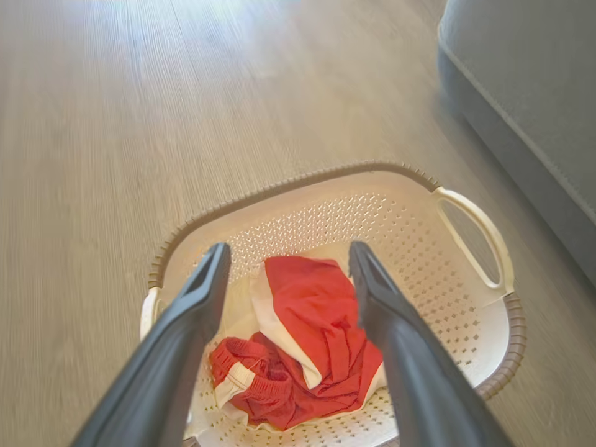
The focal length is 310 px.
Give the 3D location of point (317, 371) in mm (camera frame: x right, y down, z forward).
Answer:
(20, 158, 328)

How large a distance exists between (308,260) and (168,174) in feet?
0.910

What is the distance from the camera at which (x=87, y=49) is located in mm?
636

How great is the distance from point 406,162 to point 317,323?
0.327 meters

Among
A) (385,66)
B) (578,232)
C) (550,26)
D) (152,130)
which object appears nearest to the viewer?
(550,26)

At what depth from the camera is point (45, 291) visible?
0.414m

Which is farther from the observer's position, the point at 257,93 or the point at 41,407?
the point at 257,93

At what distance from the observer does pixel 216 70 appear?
616 mm

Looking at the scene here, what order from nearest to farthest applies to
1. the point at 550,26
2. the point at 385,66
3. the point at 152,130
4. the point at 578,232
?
the point at 550,26, the point at 578,232, the point at 152,130, the point at 385,66

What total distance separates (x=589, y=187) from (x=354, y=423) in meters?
0.360

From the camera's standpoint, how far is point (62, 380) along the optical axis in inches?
14.45

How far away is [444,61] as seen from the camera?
480mm

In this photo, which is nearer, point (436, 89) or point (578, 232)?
point (578, 232)

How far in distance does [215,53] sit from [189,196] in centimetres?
35.7

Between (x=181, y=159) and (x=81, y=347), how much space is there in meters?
0.307

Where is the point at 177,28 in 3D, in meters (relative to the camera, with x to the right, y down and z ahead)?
(-0.276, -0.448, 0.676)

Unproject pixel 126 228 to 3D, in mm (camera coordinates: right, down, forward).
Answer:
(-258, 8, 457)

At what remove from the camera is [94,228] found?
45.6 centimetres

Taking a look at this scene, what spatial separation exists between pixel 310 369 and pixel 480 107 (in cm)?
43.3

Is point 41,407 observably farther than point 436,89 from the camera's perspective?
No

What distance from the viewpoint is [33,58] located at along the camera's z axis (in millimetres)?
623

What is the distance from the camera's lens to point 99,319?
0.400 meters

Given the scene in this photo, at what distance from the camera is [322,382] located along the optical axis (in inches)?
13.01
